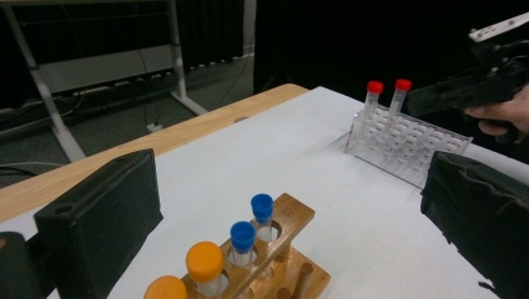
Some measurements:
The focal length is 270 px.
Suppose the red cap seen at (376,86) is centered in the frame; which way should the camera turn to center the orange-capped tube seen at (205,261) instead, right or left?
left

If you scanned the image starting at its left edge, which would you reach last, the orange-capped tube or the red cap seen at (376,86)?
the red cap

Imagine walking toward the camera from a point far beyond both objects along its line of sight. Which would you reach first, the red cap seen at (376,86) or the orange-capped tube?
the red cap

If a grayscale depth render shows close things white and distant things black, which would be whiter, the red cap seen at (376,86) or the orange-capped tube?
the orange-capped tube

